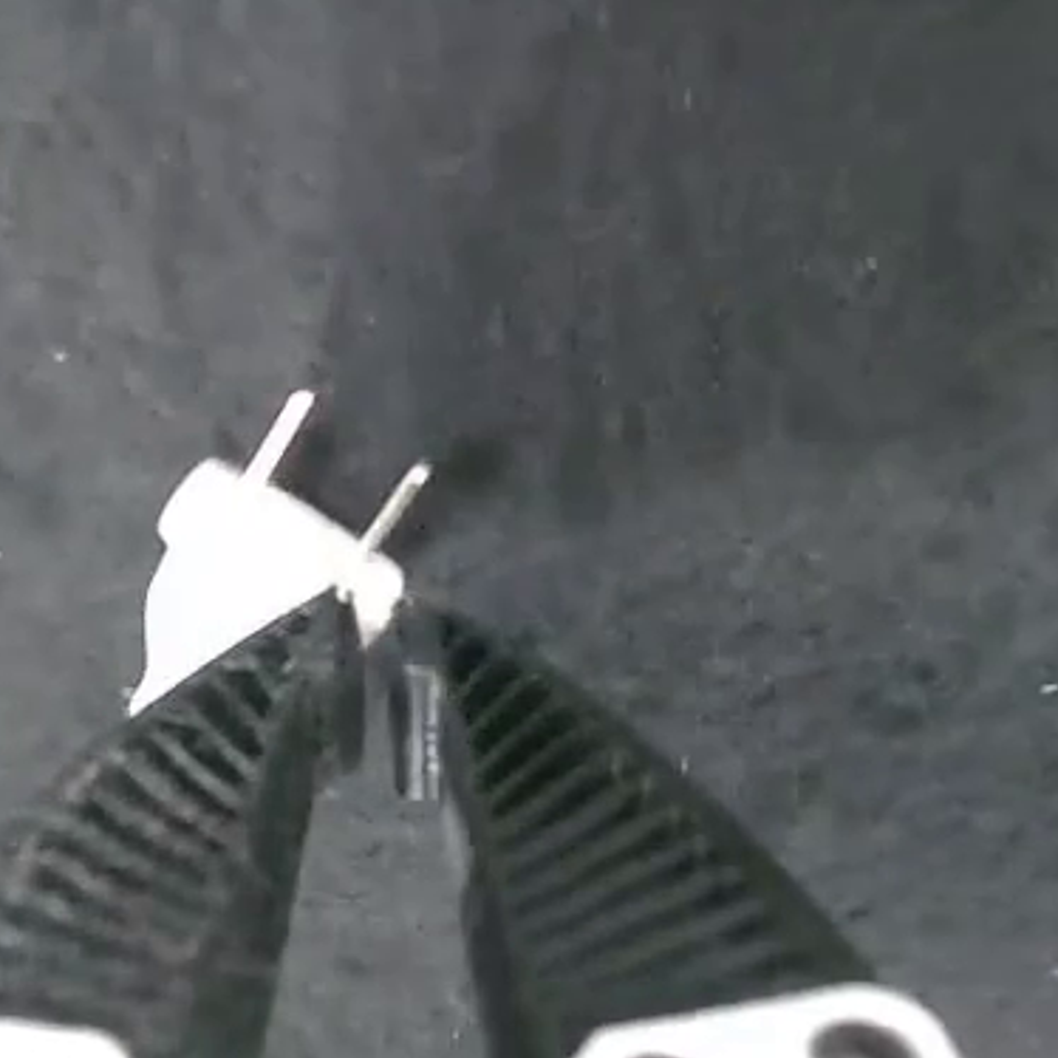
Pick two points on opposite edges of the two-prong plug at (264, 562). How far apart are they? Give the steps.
Actual size: about 2.6 cm
Edges: (160, 539), (403, 593)
Size in the image = sqrt((403 - 160)^2 + (593 - 539)^2) = 249 px
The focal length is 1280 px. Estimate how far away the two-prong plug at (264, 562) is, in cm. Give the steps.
Distance from the camera = focal length * actual size / size in the image = 1280 * 2.6 / 249 = 13.4 cm
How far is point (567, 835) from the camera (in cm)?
9.7
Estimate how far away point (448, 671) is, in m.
0.119
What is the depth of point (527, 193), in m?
0.115
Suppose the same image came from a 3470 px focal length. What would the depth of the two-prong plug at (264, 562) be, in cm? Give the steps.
Distance from the camera = focal length * actual size / size in the image = 3470 * 2.6 / 249 = 36.2 cm
